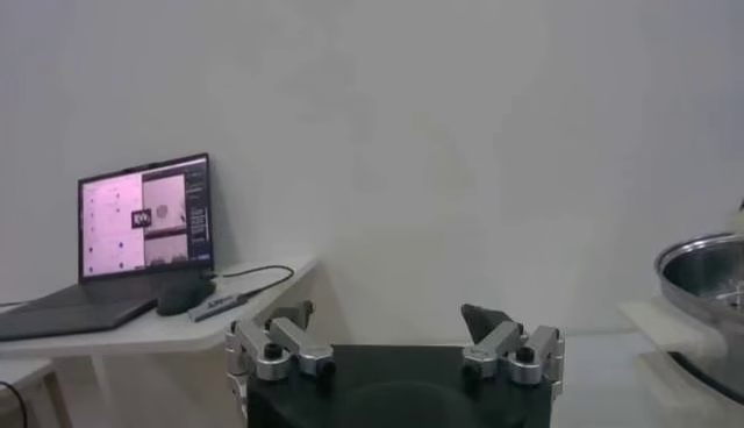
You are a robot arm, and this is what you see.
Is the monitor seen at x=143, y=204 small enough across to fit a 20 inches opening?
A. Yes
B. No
A
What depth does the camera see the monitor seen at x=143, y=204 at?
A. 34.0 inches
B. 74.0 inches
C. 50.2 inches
A
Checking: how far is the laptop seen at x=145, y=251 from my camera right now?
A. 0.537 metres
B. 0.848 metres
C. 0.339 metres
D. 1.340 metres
B
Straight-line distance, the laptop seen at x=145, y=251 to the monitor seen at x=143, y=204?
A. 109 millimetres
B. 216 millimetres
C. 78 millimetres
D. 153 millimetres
A
